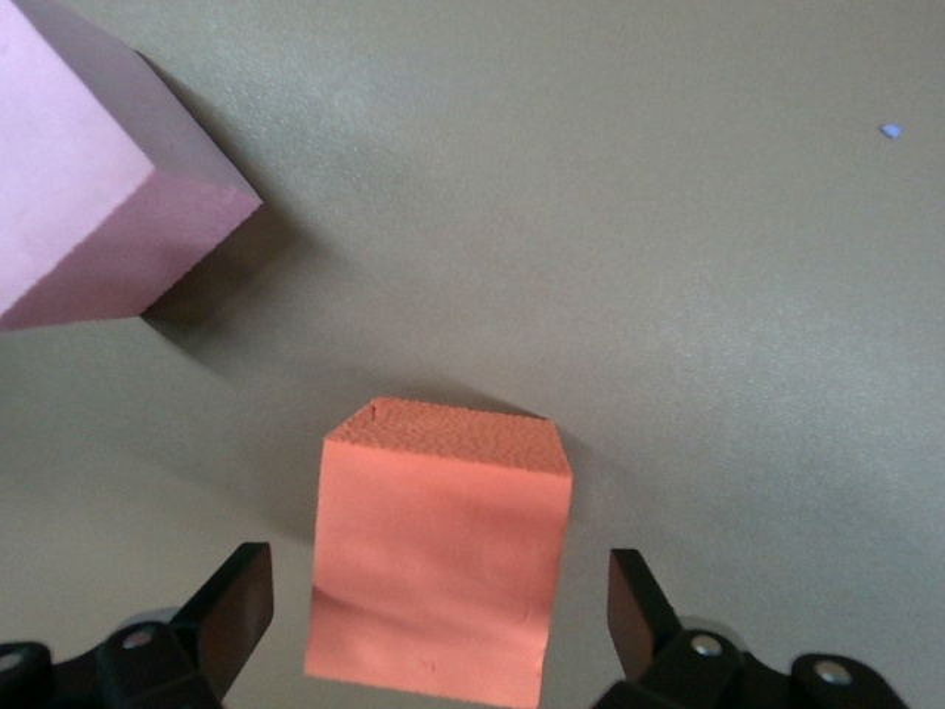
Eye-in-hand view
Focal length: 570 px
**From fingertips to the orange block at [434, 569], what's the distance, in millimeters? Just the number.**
30

